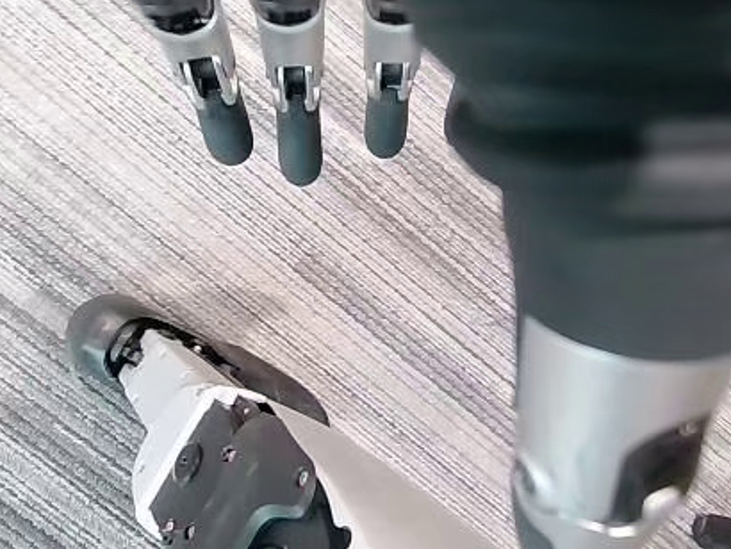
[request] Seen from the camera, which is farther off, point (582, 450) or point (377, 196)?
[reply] point (377, 196)
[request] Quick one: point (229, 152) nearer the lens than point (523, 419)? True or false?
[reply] false
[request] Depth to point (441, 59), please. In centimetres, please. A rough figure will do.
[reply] 7
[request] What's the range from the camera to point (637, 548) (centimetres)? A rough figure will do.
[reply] 9
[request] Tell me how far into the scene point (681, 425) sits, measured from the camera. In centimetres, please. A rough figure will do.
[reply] 7
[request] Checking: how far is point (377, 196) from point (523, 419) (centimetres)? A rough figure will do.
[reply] 39
